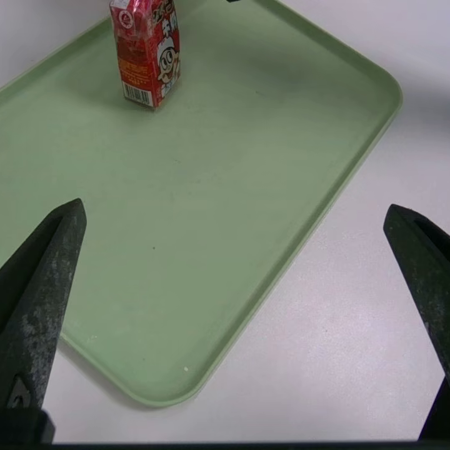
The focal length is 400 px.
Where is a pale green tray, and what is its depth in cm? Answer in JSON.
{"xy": [205, 179], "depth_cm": 33.4}
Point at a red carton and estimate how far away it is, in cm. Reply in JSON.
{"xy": [144, 17], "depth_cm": 27.9}
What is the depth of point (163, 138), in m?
0.344
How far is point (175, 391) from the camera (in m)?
0.265
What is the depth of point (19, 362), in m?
0.075
